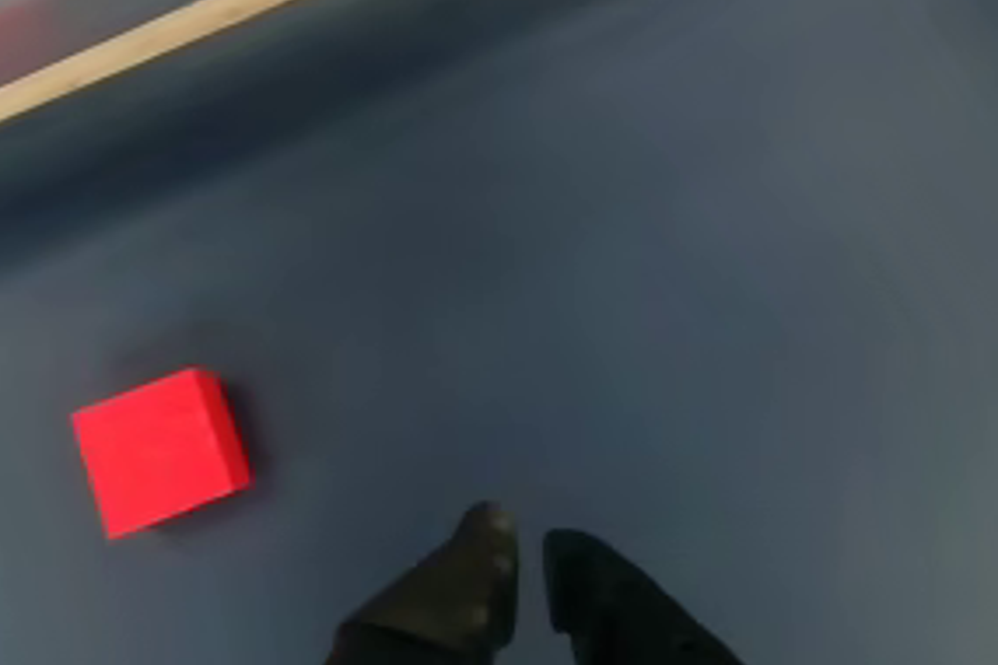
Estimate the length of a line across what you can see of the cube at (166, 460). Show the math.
Physical size: about 3.2 cm
Edges: (139, 385), (187, 517)
Size in pixels = sqrt((187 - 139)^2 + (517 - 385)^2) = 140 px
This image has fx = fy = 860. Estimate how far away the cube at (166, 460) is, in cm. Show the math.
Depth = focal length * physical size / size in pixels = 860 * 3.2 / 140 = 19.7 cm
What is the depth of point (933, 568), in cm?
22.5
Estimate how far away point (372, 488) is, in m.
0.224
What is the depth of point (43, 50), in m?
0.169
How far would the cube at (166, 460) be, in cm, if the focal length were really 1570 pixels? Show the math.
Depth = focal length * physical size / size in pixels = 1570 * 3.2 / 140 = 35.9 cm
